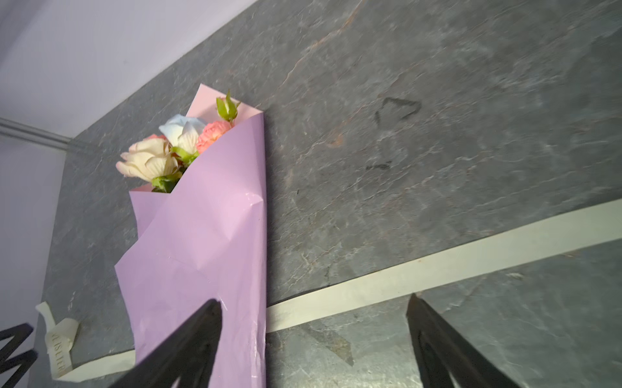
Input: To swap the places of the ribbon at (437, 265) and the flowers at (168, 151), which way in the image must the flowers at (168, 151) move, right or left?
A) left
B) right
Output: B) right
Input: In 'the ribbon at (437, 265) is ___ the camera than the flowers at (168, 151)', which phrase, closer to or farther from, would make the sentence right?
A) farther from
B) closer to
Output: B) closer to
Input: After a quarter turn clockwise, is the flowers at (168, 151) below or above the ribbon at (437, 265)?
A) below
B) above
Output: B) above
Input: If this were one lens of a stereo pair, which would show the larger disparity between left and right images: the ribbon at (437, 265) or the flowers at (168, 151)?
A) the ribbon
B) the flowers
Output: A) the ribbon
